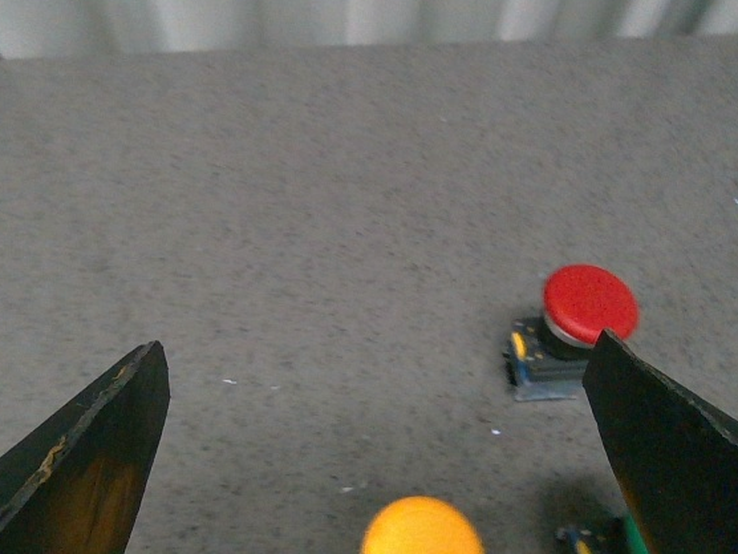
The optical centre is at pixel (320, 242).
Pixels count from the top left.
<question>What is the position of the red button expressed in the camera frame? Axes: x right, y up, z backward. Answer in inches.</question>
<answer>4.4, -0.9, -8.6</answer>
